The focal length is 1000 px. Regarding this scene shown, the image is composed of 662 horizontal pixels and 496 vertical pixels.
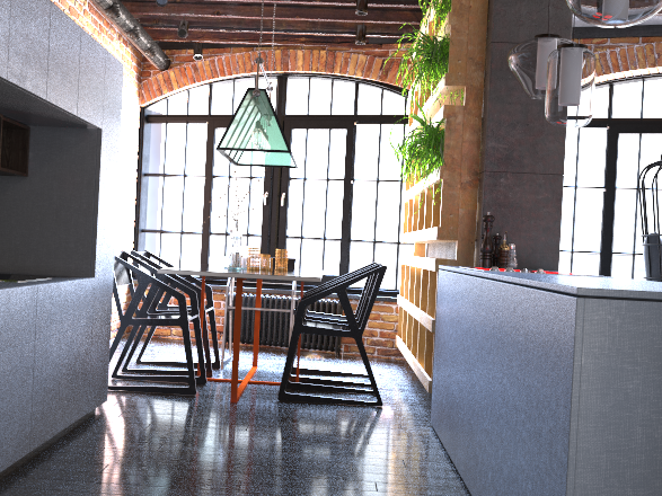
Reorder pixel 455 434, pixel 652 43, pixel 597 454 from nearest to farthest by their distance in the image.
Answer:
pixel 597 454 < pixel 455 434 < pixel 652 43

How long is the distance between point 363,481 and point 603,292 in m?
1.84

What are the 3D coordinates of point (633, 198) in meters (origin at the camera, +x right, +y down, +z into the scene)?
(13.03, -2.12, 44.26)

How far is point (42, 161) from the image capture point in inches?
188

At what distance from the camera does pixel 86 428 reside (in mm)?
4595

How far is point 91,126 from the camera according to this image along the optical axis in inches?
185

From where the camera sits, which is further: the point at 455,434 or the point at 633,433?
the point at 455,434

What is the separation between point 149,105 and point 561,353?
7288 mm

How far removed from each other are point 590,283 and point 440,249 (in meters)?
4.40

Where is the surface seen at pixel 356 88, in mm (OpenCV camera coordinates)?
(219, -1372, 8647)

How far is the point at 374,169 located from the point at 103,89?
41.4m

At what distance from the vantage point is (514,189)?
5270mm

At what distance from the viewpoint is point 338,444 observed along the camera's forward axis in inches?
181

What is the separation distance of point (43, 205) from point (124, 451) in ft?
4.37

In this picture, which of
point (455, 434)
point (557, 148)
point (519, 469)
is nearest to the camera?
point (519, 469)

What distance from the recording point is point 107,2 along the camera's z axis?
21.7 feet

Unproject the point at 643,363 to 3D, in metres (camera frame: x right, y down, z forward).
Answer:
(0.71, 0.26, 2.32)

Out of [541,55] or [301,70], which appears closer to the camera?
[541,55]

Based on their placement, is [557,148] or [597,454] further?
[557,148]

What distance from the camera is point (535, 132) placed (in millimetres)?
5273

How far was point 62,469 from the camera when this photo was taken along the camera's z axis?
12.4ft

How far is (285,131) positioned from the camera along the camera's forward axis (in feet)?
29.0

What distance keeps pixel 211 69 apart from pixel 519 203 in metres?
4.40
